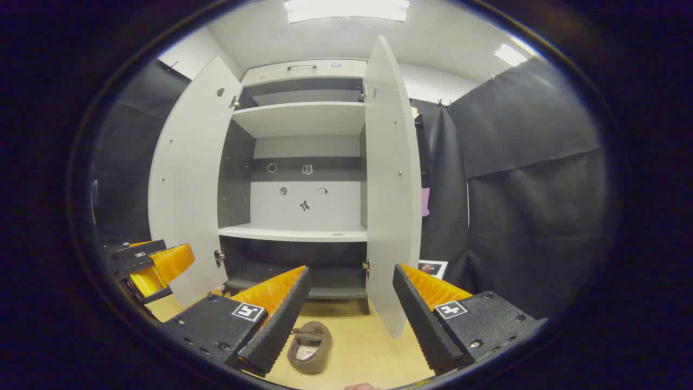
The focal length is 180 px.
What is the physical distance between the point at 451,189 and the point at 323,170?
826 mm

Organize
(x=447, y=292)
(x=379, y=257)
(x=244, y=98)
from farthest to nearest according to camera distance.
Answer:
1. (x=244, y=98)
2. (x=379, y=257)
3. (x=447, y=292)

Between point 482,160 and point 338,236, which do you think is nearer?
point 338,236

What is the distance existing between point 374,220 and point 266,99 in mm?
736

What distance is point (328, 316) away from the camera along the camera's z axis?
0.45 metres

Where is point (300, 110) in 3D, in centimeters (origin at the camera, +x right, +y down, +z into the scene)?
(-15.9, -34.0, 49.8)

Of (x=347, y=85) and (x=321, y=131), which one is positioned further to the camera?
(x=321, y=131)

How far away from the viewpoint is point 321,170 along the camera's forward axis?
71.6 cm

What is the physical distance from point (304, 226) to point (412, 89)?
4.834 feet

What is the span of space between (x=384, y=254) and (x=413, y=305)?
21.8cm

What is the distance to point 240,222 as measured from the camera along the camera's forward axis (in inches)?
23.06

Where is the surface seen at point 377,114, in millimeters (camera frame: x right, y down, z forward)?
(68, -222, 349)

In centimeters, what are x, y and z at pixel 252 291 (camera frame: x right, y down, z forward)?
(-6.5, 7.1, 8.7)

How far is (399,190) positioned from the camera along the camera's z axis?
0.800 feet

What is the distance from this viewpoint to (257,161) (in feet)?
2.28

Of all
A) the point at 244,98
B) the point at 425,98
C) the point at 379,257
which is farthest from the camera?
the point at 425,98

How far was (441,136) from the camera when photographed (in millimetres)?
1034

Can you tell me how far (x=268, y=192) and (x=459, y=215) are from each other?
3.691ft

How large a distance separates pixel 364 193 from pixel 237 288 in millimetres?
587

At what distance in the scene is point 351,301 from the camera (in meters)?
0.55

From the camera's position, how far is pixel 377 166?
357mm

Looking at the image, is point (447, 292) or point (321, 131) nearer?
point (447, 292)

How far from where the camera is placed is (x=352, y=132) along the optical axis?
697 mm
